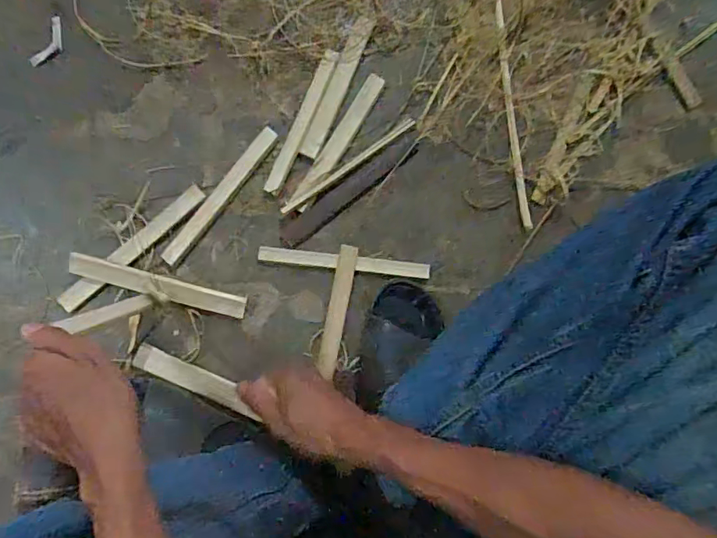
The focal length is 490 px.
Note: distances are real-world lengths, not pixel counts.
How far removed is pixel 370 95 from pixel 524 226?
27.2cm

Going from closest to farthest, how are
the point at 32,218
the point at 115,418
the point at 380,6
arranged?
the point at 115,418 < the point at 32,218 < the point at 380,6

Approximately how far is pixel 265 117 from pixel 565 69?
0.428 meters

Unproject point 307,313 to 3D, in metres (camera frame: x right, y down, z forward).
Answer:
(-0.067, 0.056, 0.625)

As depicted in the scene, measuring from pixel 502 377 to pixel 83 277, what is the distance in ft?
1.639

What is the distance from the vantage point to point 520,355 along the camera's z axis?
43.7 centimetres

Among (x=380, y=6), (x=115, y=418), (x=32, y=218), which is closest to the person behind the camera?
(x=115, y=418)

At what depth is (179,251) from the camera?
608 millimetres

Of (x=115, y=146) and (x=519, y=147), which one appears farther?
(x=519, y=147)

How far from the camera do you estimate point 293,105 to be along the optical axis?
25.83 inches

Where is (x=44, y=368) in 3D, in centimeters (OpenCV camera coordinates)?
(-24.2, 7.6, 35.9)

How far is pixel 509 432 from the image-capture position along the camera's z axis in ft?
1.389

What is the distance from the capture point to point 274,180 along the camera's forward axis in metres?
0.638

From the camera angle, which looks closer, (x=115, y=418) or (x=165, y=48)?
(x=115, y=418)

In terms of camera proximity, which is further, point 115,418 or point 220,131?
point 220,131

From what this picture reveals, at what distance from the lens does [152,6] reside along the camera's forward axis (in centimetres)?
65.6

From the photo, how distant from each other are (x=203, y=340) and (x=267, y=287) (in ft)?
0.341

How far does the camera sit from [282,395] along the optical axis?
491mm

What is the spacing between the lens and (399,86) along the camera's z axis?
2.221 ft

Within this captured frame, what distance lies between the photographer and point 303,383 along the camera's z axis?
503mm

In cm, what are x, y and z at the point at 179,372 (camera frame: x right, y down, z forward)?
(-22.0, 12.7, 58.9)

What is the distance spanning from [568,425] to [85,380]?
1.201 feet

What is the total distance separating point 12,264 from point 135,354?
0.197 meters
